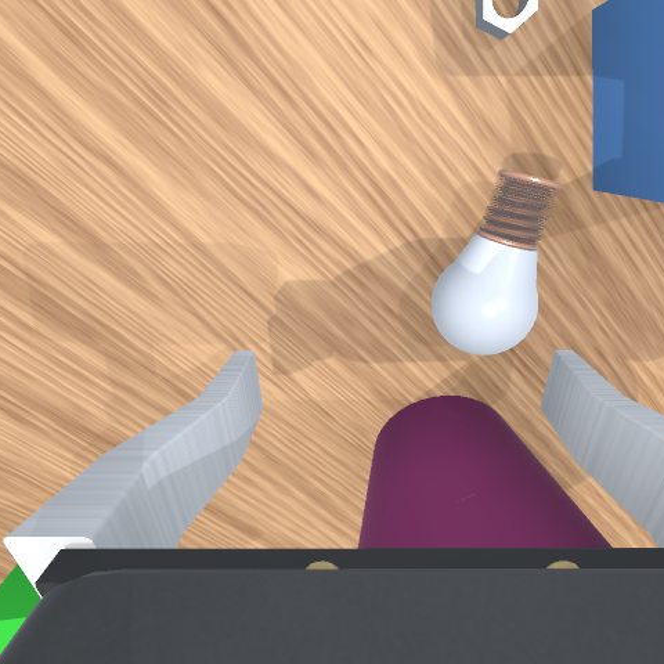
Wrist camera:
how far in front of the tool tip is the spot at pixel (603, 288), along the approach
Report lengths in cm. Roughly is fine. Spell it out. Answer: two centimetres
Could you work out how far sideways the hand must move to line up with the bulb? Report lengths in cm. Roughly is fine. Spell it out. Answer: two centimetres right
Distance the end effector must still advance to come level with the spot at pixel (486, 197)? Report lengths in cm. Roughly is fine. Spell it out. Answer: two centimetres
